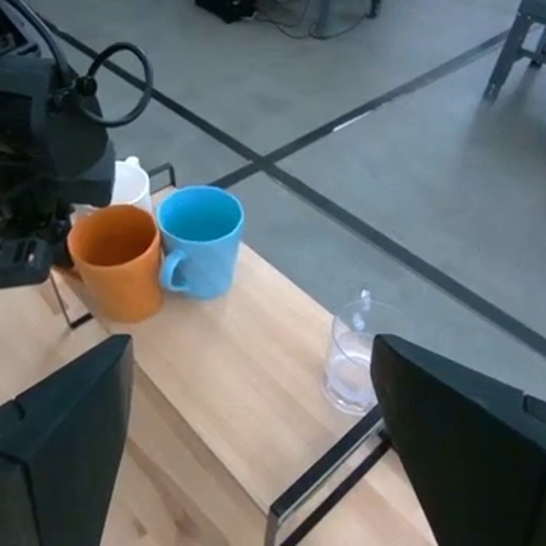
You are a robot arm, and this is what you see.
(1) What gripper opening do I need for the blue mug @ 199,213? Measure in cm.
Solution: 7.6 centimeters
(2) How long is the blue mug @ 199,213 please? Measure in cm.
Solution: 11.7 centimeters
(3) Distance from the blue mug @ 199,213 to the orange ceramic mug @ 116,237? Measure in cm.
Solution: 9.3 centimeters
